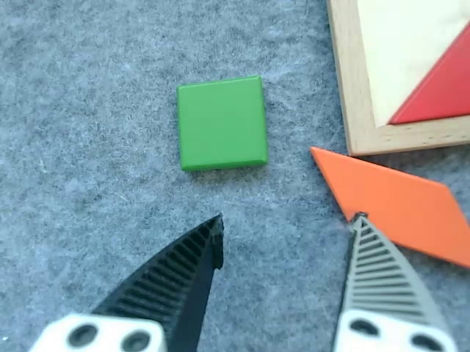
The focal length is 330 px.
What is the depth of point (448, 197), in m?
0.115
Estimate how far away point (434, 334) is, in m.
0.074
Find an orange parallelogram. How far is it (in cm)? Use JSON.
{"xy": [400, 209], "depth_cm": 11.7}
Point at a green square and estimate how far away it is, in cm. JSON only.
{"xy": [222, 122], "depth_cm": 12.9}
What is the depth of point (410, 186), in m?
0.117
